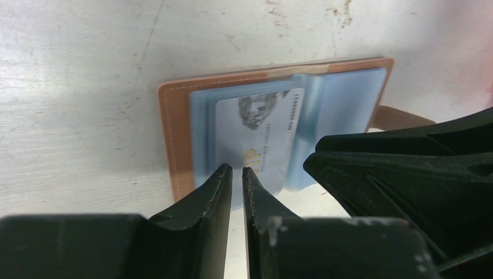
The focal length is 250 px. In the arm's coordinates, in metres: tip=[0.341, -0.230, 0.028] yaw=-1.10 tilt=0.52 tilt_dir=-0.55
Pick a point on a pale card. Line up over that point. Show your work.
Pale card: at (256, 133)
Going straight down, the gripper lands at: (232, 164)
Error right in the picture ≈ 0.016 m
Error up in the picture ≈ 0.018 m
Picture right, in the arm's axes = (cos(yaw), sin(yaw)) = (cos(-1.10), sin(-1.10)) = (0.454, -0.891)
Picture up, in the arm's axes = (-sin(yaw), cos(yaw)) = (0.891, 0.454)
Move = error right × picture right + error up × picture up = 0.016 × (0.454, -0.891) + 0.018 × (0.891, 0.454) = (0.023, -0.006) m
New position = tip + move = (0.341, -0.230) + (0.023, -0.006) = (0.364, -0.236) m
Length of the move = √(0.023² + (-0.006)²) = 0.024 m
Lined up before moving (within 0.02 m)? 0.024 ≥ 0.02, so no
